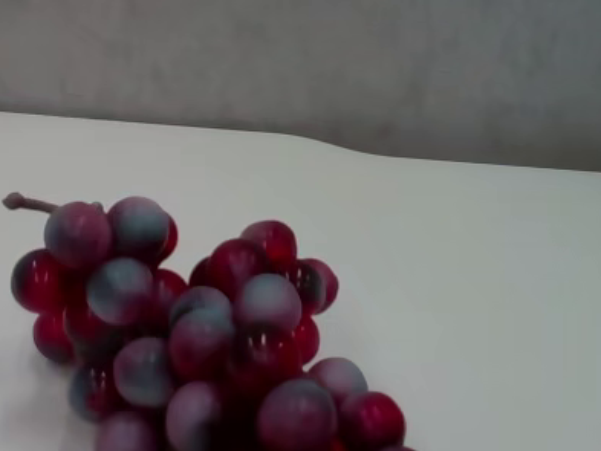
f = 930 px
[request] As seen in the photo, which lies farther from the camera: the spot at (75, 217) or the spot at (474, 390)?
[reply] Checking the spot at (75, 217) against the spot at (474, 390), the farther from the camera turns out to be the spot at (474, 390).
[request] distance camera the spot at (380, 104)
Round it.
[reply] The spot at (380, 104) appears at a camera distance of 21 in.
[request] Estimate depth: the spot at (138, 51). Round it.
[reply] Seen from the camera, the spot at (138, 51) lies at a depth of 20 in.
